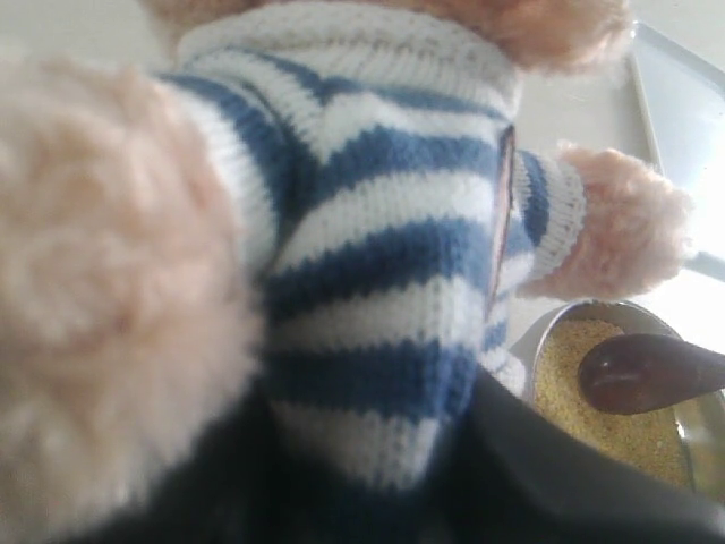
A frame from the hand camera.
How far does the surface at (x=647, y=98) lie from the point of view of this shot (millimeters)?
Approximately 520mm.
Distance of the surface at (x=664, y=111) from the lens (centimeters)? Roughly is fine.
Its depth is about 52cm.
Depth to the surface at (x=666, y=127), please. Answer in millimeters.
I'd estimate 512mm.
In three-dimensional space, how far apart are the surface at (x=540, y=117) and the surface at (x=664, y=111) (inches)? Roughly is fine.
Roughly 7in in a straight line.
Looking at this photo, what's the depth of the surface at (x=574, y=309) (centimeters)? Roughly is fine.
The camera is 27cm from the surface at (x=574, y=309).
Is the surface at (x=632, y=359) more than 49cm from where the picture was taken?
nope
